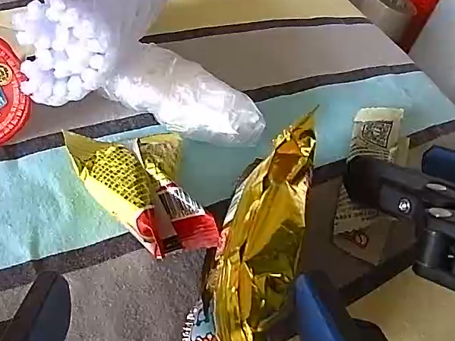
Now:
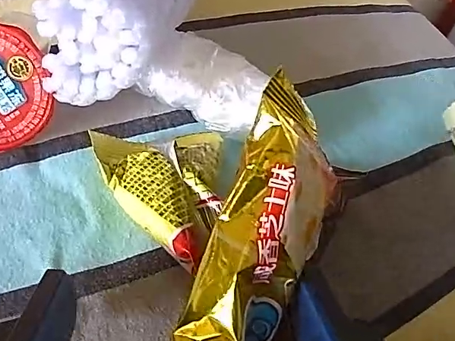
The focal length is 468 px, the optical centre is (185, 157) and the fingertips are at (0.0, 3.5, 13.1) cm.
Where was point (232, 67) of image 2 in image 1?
[189, 73]
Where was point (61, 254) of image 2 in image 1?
[38, 239]
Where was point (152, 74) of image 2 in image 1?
[117, 80]
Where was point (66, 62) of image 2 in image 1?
[42, 68]
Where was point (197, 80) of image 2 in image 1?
[158, 86]
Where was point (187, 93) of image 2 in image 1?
[149, 98]
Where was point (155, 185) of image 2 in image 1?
[120, 174]
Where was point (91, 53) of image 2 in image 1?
[64, 60]
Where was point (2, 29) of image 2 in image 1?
out of view
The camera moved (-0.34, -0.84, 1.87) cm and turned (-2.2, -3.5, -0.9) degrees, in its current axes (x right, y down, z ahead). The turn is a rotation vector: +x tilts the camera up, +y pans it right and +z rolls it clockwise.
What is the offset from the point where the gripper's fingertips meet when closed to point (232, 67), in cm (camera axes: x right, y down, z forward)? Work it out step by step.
In image 1: (189, 73)
Lens distortion: small
Corrected for the turn = (189, 73) rotated by (2.2, 3.5, 0.9) degrees = (219, 54)
Parallax in x = 219 - 232 = -13 px
Pixels from centre = 219 - 185 = 34 px
Depth = (focal length * move right - pixels from centre * move ahead) / parallax = (468 * (-0.34) - 34 * 1.87) / (-13) = (-159.12 - 63.58) / (-13) = -222.7 / (-13) = 17.1 cm
Right of the camera = (x - centre x) * depth / focal length = (232 - 185) * 17.1 / 468 = 1.7 cm
Down from the camera = (y - centre y) * depth / focal length = (67 - 157) * 17.1 / 468 = -3.3 cm
From the fingertips = (right, down, depth) - fingertips = (1.7, -3.3, 17.1) - (0.0, 3.5, 13.1) = (1.7, -6.8, 4.0) cm
If I closed now, would that point be between the fingertips? no
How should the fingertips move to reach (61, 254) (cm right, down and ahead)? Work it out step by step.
In image 1: (38, 239)
Lens distortion: small
Corrected for the turn = (38, 239) rotated by (2.2, 3.5, 0.9) degrees = (69, 217)
Parallax in y = 217 - 254 = -37 px
Pixels from centre = 217 - 157 = 60 px
Depth = (focal length * move down - pixels from centre * move ahead) / parallax = (468 * (-0.84) - 60 * 1.87) / (-37) = (-393.12 - 112.2) / (-37) = -505.32 / (-37) = 13.7 cm
Right of the camera: about -3.7 cm
Down from the camera: about 3.0 cm
From the fingertips = (right, down, depth) - fingertips = (-3.7, 3.0, 13.7) - (0.0, 3.5, 13.1) = (-3.7, -0.5, 0.6) cm
If I closed now, would that point be between the fingertips? maybe
